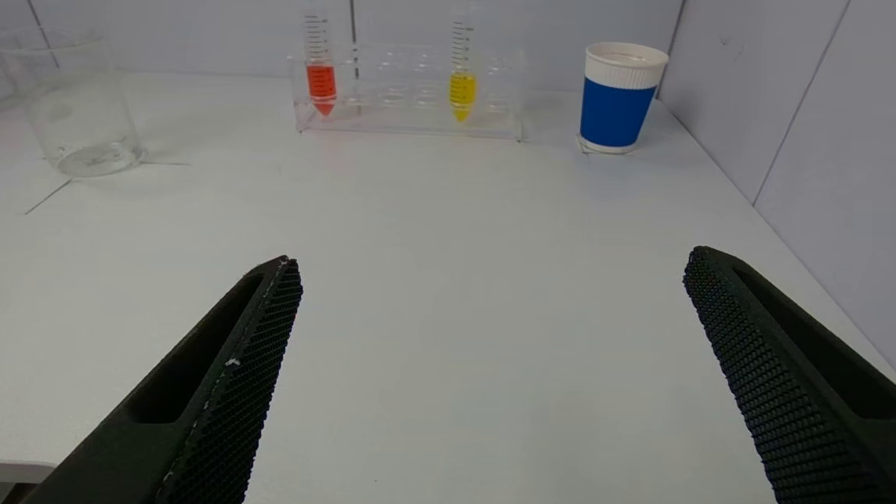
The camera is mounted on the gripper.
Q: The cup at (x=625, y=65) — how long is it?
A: Roughly 4.2 inches
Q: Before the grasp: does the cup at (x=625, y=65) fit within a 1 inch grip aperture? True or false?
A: False
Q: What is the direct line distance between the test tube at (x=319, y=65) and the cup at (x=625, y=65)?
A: Roughly 11.7 inches
